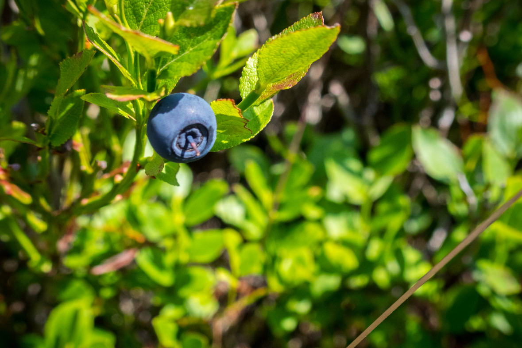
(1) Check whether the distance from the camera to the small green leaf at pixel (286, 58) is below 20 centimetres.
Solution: Yes.
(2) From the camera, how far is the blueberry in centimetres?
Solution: 6.8
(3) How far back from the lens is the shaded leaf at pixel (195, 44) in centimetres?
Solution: 7.0
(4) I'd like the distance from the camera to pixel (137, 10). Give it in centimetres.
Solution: 7.0
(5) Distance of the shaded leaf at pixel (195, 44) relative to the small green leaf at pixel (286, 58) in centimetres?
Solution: 1.2
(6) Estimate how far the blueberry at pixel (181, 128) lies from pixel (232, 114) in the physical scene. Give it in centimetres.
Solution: 0.8
